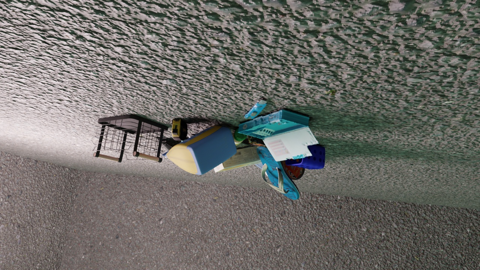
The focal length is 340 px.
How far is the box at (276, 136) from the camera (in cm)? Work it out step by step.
Endpoints: (239, 133), (312, 133)
Real size ≈ 20.8 cm
Size in pixels = 312 - 239 = 73 px
Depth = focal length · real size / size in pixels = 340 · 20.8 / 73 = 96.9 cm
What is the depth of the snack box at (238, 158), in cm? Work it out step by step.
Endpoints: (213, 168), (259, 158)
Real size ≈ 17.3 cm
Size in pixels = √((259 - 213)² + (168 - 158)²) = 47 px
Depth = focal length · real size / size in pixels = 340 · 17.3 / 47 = 125.1 cm
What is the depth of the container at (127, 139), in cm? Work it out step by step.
Endpoints: (98, 138), (163, 138)
Real size ≈ 22.3 cm
Size in pixels = 163 - 98 = 65 px
Depth = focal length · real size / size in pixels = 340 · 22.3 / 65 = 116.6 cm
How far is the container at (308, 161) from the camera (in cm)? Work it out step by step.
Endpoints: (284, 160), (325, 160)
Real size ≈ 14.0 cm
Size in pixels = 325 - 284 = 41 px
Depth = focal length · real size / size in pixels = 340 · 14.0 / 41 = 116.1 cm
